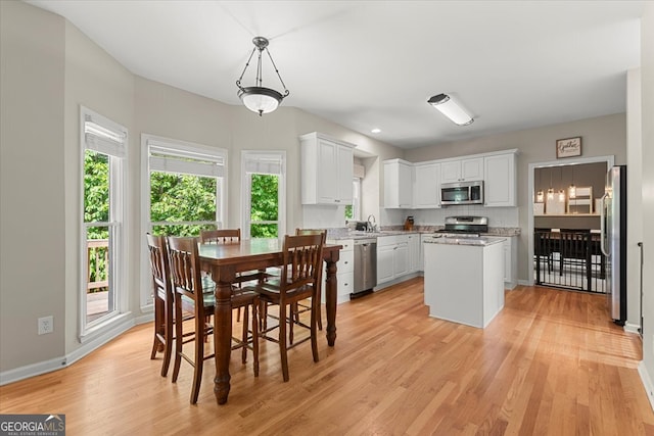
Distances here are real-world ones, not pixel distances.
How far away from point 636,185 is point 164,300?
4351mm

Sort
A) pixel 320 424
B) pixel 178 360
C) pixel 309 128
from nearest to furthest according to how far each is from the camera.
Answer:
pixel 320 424
pixel 178 360
pixel 309 128

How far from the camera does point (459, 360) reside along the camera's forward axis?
249cm

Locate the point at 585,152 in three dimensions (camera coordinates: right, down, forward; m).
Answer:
(3.98, -1.01, 4.72)

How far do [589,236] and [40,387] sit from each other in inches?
289

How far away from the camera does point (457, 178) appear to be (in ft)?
18.6

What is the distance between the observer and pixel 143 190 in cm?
335

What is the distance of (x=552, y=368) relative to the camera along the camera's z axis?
2.37 m

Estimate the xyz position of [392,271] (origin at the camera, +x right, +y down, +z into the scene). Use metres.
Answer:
(1.12, 0.90, 5.19)

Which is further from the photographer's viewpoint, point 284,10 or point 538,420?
point 284,10

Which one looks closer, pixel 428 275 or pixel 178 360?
pixel 178 360

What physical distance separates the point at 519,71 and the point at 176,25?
3.30m

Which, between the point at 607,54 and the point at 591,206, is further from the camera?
the point at 591,206

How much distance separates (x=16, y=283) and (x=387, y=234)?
442 centimetres

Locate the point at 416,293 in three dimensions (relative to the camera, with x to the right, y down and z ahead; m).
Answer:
(1.37, 1.16, 4.69)

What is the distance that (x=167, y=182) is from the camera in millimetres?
3605

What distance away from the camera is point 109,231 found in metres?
3.08

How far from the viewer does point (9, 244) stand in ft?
7.05

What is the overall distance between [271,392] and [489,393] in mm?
1446

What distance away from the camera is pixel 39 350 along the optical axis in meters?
2.28

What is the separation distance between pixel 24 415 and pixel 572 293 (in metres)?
6.23

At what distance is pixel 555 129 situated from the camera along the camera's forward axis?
4973 mm

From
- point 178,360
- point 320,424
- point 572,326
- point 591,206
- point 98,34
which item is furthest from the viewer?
point 591,206
